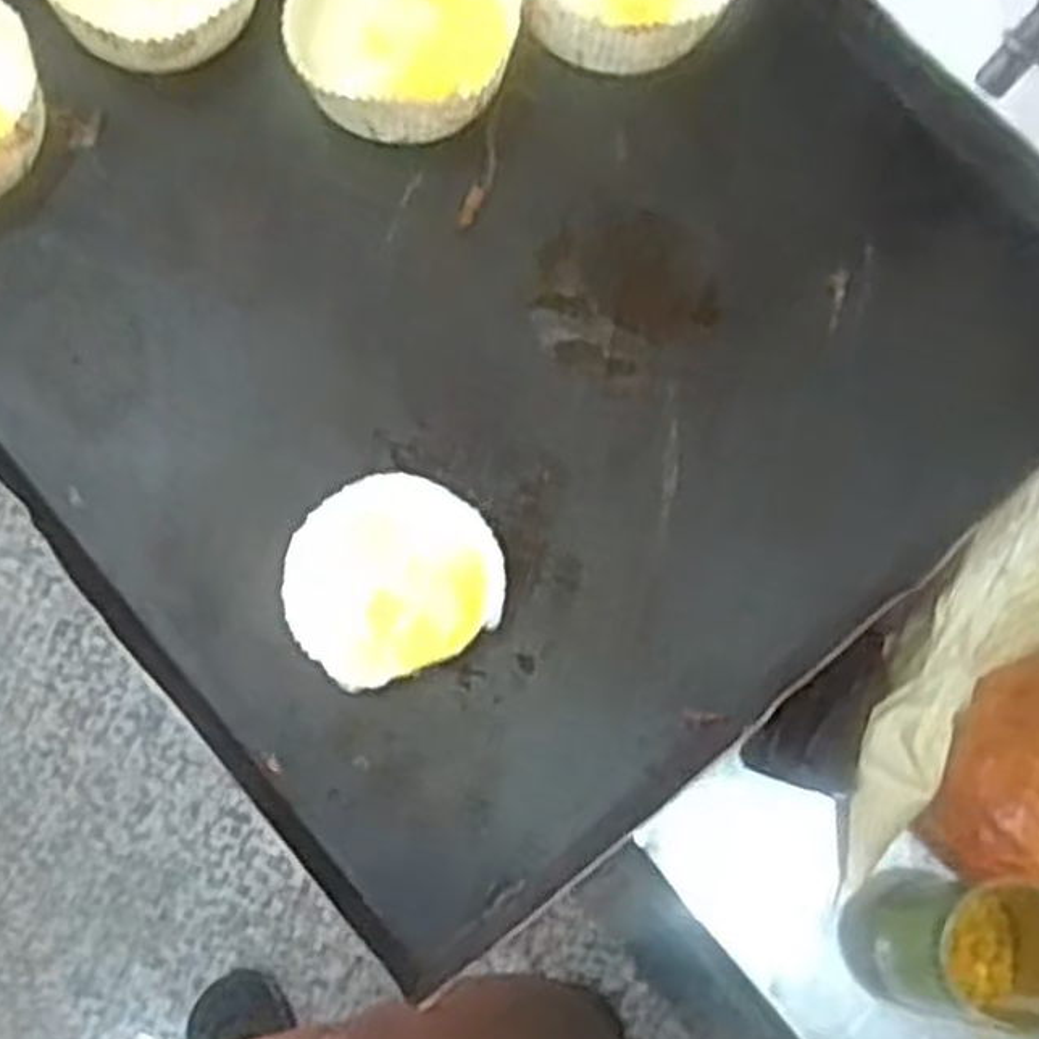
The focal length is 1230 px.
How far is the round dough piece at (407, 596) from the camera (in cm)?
46.5
